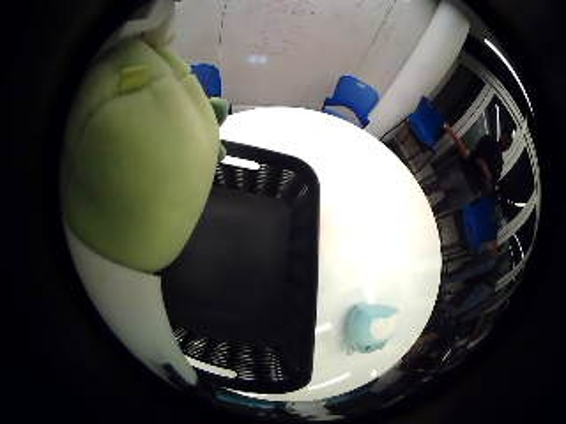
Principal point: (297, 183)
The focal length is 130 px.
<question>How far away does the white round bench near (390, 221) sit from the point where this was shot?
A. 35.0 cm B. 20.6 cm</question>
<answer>A</answer>
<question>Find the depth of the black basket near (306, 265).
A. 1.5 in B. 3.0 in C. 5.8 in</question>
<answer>C</answer>
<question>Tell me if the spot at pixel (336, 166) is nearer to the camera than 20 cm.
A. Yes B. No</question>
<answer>B</answer>
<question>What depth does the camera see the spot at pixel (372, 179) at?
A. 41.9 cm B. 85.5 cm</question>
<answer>A</answer>
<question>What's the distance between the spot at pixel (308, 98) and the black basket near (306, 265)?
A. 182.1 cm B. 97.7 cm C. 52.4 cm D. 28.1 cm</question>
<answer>A</answer>
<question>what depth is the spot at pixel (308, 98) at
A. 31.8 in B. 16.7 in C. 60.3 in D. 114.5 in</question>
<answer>C</answer>
